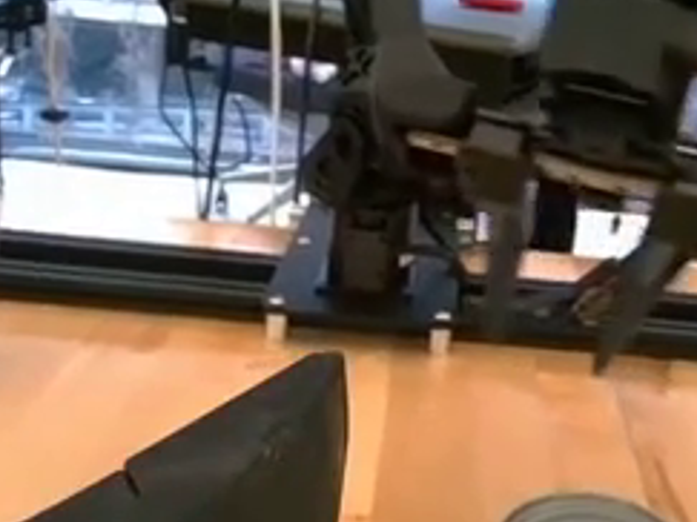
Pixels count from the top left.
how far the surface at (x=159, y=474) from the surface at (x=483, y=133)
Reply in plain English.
Measured point to point, the surface at (x=159, y=474) and the surface at (x=483, y=133) are 33.9 cm apart.
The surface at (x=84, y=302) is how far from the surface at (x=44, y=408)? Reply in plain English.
The distance from the surface at (x=44, y=408) to the surface at (x=84, y=302) is 13.4 cm.
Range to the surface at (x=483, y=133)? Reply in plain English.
The camera sees the surface at (x=483, y=133) at a depth of 40.0 cm.
